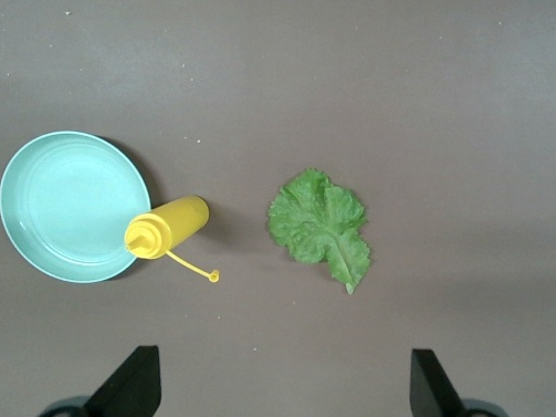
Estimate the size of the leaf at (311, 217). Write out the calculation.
Real span ≈ 14.1 cm
Edge pixels: (277, 195), (368, 254)
Apparent span = sqrt((368 - 277)^2 + (254 - 195)^2) = 108 px
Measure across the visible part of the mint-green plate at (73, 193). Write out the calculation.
Real span ≈ 19.6 cm
Edge pixels: (51, 275), (93, 136)
Apparent span = sqrt((93 - 51)^2 + (275 - 136)^2) = 145 px
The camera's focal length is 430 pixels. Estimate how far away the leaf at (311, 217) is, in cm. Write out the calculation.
Distance from the camera = focal length * real span / apparent span = 430 * 14.1 / 108 = 56.1 cm
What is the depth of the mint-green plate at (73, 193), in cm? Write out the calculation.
Distance from the camera = focal length * real span / apparent span = 430 * 19.6 / 145 = 58.1 cm
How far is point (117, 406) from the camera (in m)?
0.118
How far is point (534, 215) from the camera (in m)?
0.549
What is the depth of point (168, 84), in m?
0.539
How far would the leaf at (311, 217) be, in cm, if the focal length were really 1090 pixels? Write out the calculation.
Distance from the camera = focal length * real span / apparent span = 1090 * 14.1 / 108 = 142.3 cm
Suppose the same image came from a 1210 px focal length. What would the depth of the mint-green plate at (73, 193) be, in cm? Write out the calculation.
Distance from the camera = focal length * real span / apparent span = 1210 * 19.6 / 145 = 163.6 cm
